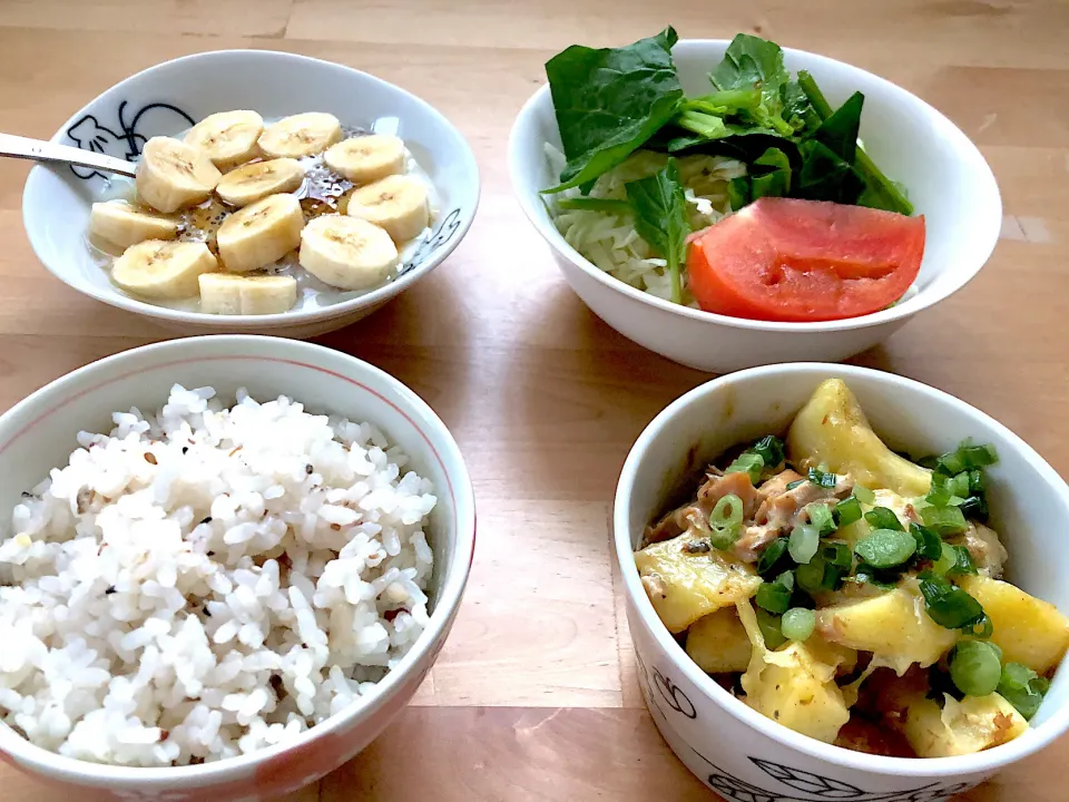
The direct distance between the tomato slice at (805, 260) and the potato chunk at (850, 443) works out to 7.8 cm.
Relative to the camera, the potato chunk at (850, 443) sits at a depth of 34.0 cm.
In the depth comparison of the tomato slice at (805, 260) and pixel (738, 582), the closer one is pixel (738, 582).
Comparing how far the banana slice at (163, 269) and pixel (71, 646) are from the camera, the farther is the banana slice at (163, 269).
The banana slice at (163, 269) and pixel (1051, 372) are 27.6 cm apart.
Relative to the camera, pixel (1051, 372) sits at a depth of 43.1 cm.
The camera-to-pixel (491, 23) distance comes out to 55.6 cm.
